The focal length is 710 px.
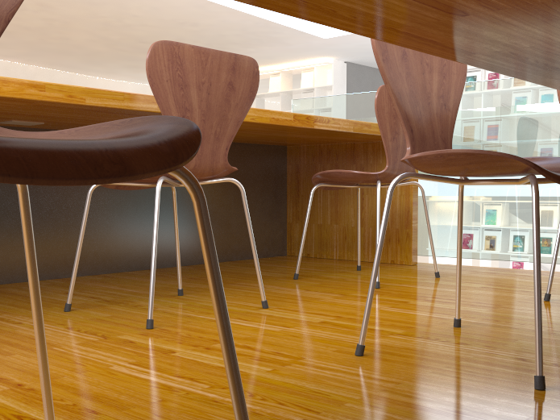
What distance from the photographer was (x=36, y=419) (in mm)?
1014

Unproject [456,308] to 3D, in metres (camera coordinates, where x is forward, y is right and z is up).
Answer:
(1.72, 0.42, -0.24)

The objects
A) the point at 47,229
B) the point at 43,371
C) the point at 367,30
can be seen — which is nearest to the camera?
the point at 43,371

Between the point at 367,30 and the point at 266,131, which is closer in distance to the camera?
the point at 367,30

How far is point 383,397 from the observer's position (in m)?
1.14

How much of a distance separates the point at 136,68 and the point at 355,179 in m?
9.88

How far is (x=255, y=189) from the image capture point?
3455 mm

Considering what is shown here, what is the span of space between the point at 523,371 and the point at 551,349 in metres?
0.22

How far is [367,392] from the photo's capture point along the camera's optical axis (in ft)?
3.84

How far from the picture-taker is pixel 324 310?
1.96 m

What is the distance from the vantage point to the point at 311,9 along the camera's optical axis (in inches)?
35.6

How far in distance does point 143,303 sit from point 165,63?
731 millimetres

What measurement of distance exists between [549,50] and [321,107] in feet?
7.97

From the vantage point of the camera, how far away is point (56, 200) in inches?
104

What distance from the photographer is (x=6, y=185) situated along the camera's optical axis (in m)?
2.49

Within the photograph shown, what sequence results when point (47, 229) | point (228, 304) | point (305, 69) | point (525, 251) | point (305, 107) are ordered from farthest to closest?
point (305, 69) > point (305, 107) > point (525, 251) > point (47, 229) > point (228, 304)

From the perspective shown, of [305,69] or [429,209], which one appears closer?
[429,209]

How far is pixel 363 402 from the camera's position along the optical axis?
3.64ft

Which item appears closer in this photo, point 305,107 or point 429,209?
point 429,209

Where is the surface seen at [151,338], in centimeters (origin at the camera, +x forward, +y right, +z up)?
(159, -29, -29)

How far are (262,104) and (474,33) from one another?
11255mm

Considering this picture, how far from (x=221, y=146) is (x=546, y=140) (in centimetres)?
162

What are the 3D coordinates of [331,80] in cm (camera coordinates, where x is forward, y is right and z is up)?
(1129, 81, 204)
